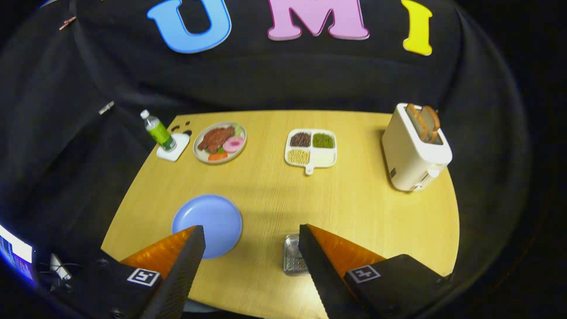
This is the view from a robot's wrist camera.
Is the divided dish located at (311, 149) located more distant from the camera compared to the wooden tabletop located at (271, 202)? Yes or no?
yes
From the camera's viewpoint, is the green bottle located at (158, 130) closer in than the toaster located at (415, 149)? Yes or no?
no
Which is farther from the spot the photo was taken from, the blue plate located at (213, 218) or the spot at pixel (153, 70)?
spot at pixel (153, 70)
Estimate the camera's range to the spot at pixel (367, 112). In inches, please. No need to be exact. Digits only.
29
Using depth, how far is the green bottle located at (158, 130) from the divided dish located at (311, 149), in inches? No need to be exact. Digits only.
21
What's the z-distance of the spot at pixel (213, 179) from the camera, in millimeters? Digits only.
562
